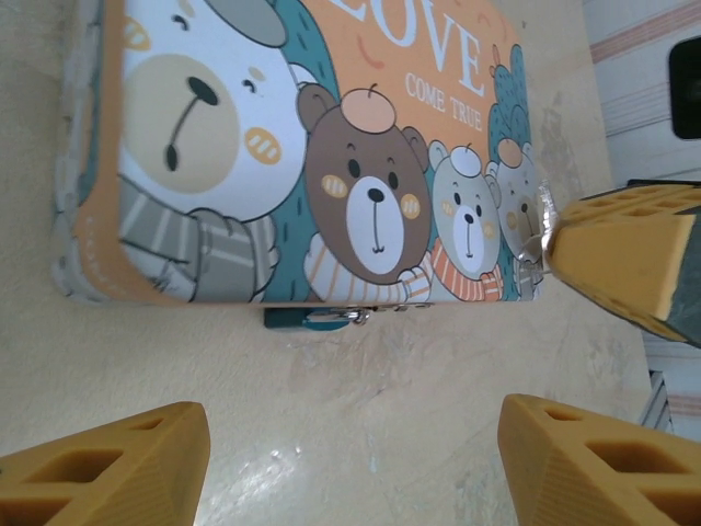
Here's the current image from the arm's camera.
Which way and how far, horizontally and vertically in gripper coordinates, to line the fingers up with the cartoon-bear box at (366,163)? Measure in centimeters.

right: 0.3 centimeters, up: 4.5 centimeters

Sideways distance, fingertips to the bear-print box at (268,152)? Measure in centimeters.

left: 2.0 centimeters

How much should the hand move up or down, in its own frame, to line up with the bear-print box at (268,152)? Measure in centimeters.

up: 5.2 centimeters

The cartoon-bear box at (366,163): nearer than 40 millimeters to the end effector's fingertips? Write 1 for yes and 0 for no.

0

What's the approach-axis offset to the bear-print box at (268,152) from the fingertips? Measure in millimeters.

27 millimeters

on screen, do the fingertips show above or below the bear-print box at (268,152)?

below

